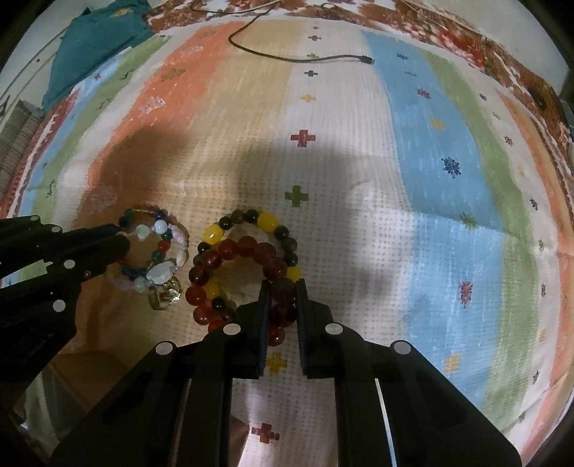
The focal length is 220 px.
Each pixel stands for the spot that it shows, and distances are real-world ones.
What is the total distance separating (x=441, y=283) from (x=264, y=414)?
0.153 meters

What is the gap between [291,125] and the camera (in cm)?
17.4

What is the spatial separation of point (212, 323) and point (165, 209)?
3.79 inches

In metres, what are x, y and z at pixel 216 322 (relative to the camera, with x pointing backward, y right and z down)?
(-0.124, -0.043, 0.054)

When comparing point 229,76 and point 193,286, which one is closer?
point 193,286

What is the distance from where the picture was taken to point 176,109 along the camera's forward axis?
0.191m

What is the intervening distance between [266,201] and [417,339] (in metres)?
0.145

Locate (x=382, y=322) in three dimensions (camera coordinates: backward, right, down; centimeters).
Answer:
(-12.5, 6.2, 5.6)

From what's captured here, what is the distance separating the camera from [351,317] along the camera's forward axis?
0.416ft

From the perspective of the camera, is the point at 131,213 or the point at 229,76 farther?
the point at 229,76

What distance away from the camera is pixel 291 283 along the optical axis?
0.393 feet

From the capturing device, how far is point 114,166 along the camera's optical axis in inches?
6.67

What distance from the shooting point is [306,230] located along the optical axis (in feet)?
0.477

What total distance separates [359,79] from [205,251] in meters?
0.243

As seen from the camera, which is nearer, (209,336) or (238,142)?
(209,336)

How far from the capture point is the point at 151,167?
16.8 cm

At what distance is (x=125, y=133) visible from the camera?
18.5cm

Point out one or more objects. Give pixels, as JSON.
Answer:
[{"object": "yellow-and-dark bracelet", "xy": [267, 220]}, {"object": "red bracelet", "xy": [248, 251]}]
